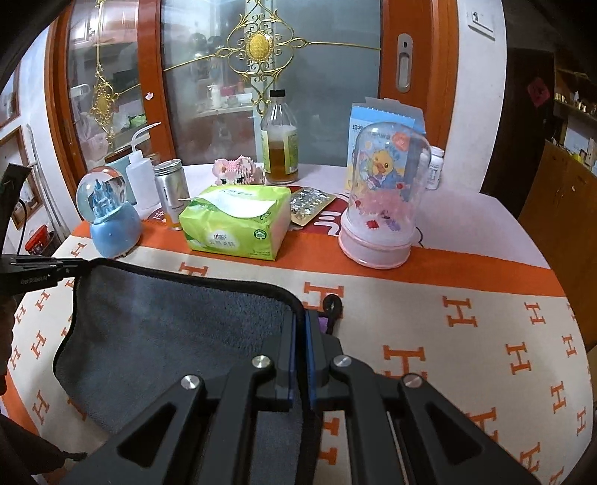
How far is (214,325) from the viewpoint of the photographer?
0.576 feet

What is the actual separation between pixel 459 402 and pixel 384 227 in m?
0.224

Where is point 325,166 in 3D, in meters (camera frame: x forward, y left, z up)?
(0.549, -0.066, 0.229)

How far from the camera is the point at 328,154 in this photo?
588 mm

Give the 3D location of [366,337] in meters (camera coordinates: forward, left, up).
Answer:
(0.215, -0.069, -0.082)

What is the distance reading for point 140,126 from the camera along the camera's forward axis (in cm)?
116.4

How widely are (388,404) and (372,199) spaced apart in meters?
0.227

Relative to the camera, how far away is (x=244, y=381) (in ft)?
0.217

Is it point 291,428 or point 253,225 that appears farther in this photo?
point 253,225

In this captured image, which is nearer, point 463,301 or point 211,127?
point 463,301

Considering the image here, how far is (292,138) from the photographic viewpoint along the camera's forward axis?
405 millimetres

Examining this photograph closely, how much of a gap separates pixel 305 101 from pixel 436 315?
56.0cm

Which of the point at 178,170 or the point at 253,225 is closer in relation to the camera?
the point at 253,225

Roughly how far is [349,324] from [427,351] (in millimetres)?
92

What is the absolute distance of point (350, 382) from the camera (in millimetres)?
66

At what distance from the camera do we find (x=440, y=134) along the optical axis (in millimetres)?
436

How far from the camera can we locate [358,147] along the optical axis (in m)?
0.231

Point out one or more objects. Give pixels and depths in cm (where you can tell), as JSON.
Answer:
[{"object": "orange-framed glass door", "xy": [258, 49]}, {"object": "green tissue pack", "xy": [239, 224], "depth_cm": 26.0}, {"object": "pink domed ornament", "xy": [384, 202], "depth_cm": 24.4}]
